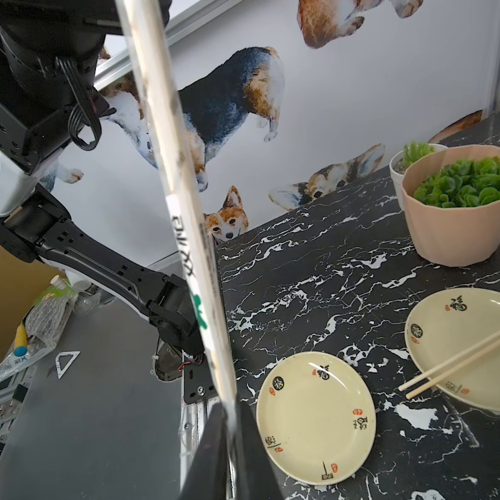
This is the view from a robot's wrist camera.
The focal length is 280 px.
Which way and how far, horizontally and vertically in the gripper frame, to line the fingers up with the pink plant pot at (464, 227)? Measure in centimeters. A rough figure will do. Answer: Right: 29cm, down: 4cm.
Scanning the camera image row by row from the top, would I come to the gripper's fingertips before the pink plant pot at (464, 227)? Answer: No.
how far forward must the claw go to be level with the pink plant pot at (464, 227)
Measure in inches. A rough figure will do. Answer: Roughly 11in.
